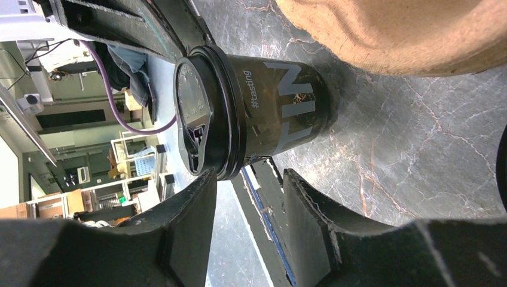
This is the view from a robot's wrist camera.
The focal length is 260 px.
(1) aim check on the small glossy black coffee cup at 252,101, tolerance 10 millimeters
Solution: No
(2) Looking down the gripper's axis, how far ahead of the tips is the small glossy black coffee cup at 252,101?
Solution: 31 millimeters
